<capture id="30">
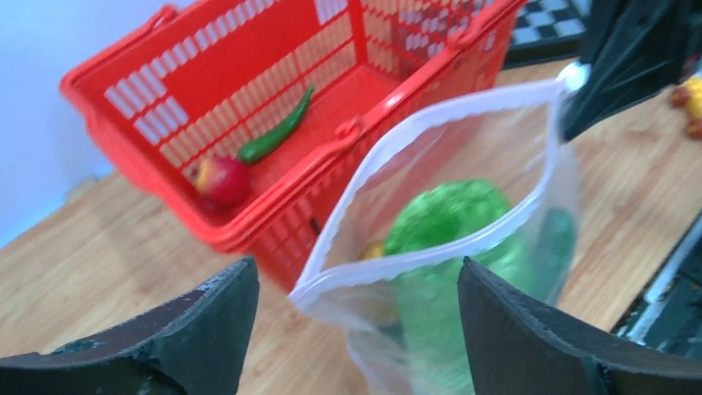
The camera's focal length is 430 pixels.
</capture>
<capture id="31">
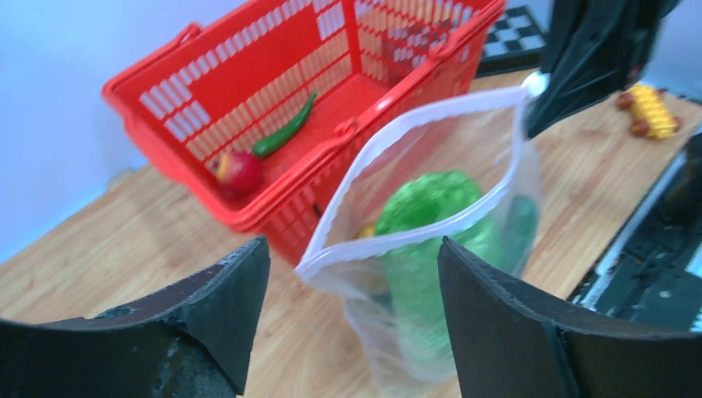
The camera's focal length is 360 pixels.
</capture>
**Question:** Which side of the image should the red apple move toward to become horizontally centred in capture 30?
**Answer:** Right.

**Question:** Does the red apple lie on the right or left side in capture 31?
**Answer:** Left.

